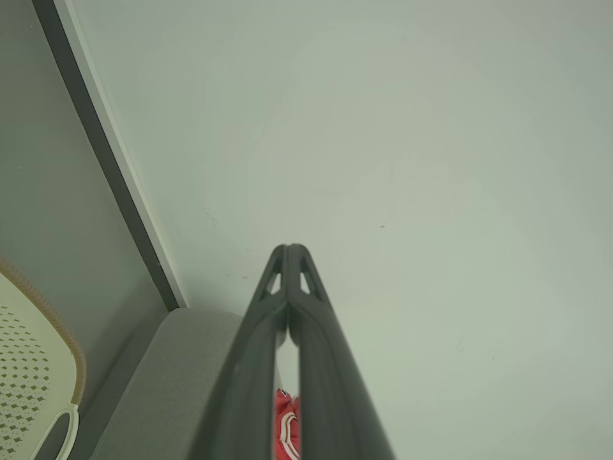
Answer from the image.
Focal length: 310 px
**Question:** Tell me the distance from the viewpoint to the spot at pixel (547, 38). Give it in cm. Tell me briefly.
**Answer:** It's about 41.3 centimeters away.

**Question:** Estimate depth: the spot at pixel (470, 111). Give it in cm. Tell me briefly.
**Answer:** It's roughly 46.7 centimeters from the lens.

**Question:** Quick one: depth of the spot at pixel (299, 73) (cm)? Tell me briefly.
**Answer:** 47.8 centimeters or so.

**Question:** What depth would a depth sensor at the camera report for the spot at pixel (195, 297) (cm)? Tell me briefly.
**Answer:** It's about 77.2 centimeters away.

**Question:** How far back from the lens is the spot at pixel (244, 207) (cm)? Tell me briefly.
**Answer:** That's 61.1 centimeters.

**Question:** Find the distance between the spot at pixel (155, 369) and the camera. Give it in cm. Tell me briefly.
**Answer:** Around 58.5 centimeters.

